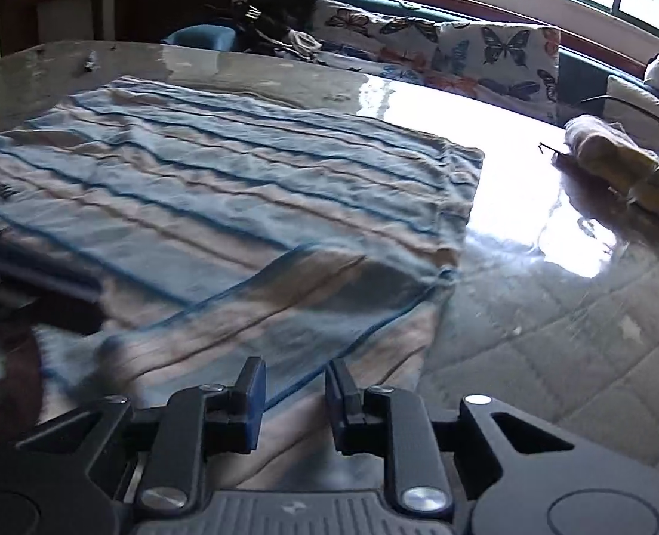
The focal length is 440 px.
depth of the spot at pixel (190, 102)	440 mm
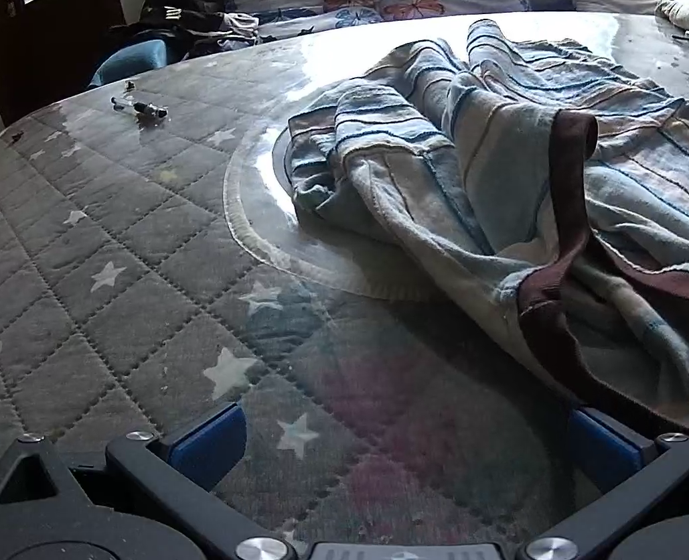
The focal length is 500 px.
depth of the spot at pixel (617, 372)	164 mm
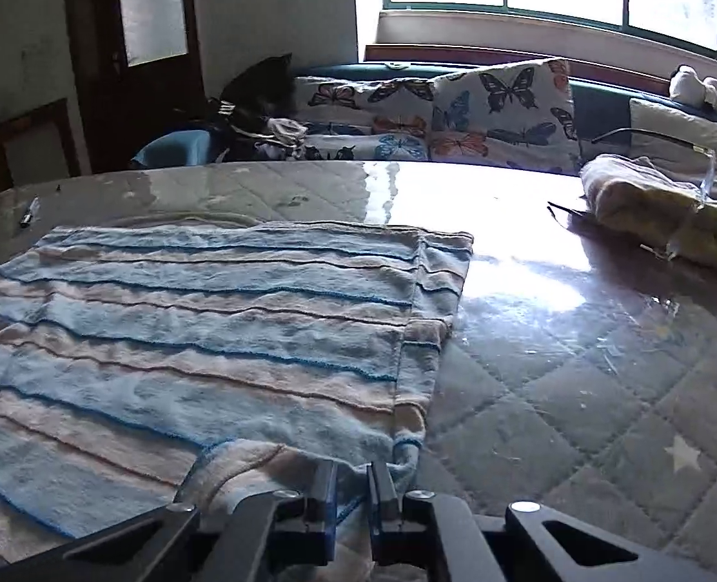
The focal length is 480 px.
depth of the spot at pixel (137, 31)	2414 mm
